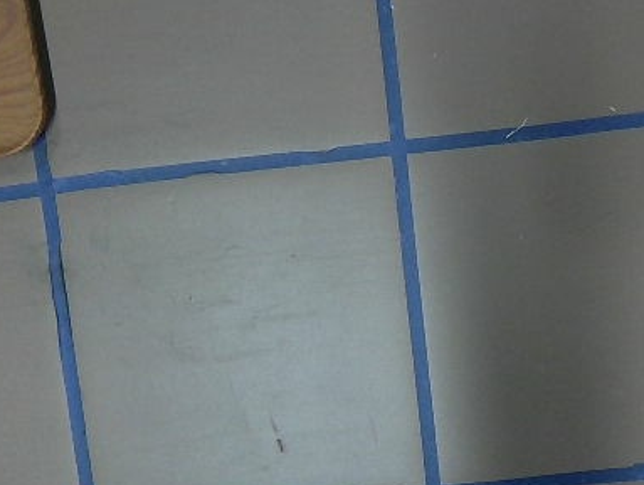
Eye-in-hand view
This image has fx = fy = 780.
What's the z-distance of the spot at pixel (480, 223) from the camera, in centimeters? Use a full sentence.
The range from the camera to the spot at pixel (480, 223) is 51.4cm.
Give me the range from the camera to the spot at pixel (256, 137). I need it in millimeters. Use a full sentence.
The z-distance from the camera to the spot at pixel (256, 137) is 531mm.
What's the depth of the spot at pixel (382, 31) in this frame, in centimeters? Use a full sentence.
The spot at pixel (382, 31) lies at roughly 51.4cm from the camera.
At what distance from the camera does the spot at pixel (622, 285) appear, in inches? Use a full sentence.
The spot at pixel (622, 285) sits 19.8in from the camera.
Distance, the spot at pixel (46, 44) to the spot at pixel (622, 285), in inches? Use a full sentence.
The vector from the spot at pixel (46, 44) to the spot at pixel (622, 285) has a length of 16.5in.
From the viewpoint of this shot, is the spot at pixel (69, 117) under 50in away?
yep
